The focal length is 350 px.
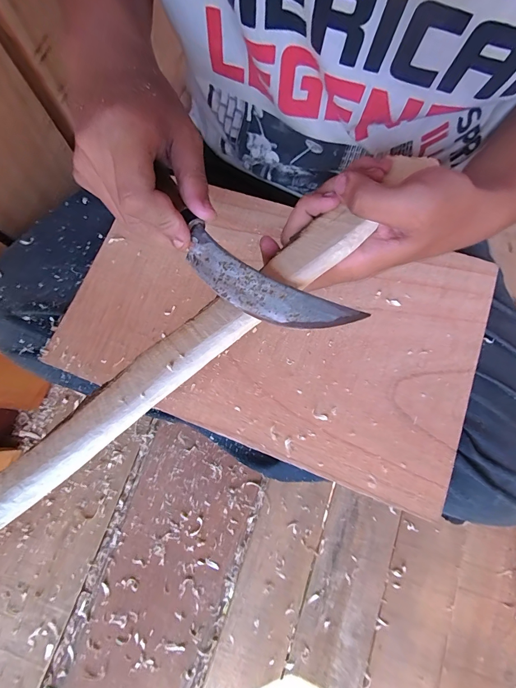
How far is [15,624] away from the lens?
429 millimetres

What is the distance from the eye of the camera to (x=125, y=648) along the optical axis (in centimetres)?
42.8

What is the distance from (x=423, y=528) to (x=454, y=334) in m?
0.318

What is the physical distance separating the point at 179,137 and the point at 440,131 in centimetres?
22.1

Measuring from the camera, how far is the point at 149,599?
440 mm

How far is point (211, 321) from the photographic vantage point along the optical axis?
7.82 inches

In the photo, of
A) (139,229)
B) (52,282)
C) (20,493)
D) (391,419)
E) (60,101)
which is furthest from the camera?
(60,101)

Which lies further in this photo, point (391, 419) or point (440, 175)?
point (391, 419)

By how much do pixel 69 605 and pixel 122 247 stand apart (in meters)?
0.447

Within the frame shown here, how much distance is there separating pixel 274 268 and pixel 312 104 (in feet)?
0.534

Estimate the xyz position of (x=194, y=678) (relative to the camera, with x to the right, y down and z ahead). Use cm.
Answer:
(-7.6, 40.2, 41.9)

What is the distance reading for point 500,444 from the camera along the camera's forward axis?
0.861ft

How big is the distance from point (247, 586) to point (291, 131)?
1.680 ft

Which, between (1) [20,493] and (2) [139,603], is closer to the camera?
(1) [20,493]

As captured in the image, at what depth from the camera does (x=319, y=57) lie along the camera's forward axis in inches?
9.16

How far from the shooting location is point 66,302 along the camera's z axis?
1.060 feet

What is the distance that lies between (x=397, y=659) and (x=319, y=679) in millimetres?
97

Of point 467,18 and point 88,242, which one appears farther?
point 88,242

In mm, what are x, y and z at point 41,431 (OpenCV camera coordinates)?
(-302, 122, 486)

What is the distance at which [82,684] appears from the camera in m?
0.420

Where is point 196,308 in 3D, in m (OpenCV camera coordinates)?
(-0.052, -0.030, 0.295)

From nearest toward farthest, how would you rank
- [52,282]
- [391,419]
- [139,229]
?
[139,229], [391,419], [52,282]

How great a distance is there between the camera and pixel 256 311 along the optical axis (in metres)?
0.190
